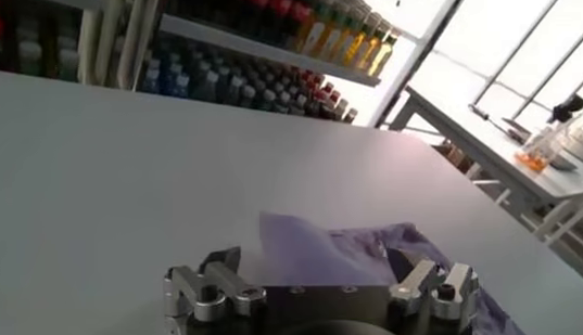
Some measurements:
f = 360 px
As seen in the photo, which lies farther from the camera: the shirt at pixel (305, 246) or the point at (226, 103)? point at (226, 103)
Could you estimate how far the point at (519, 49) is from the camera in centimeters? Leave out the unit. 309.2
Where along the depth axis is the point at (329, 187), counting from the camera in centimeters? Leave out the unit. 41.9
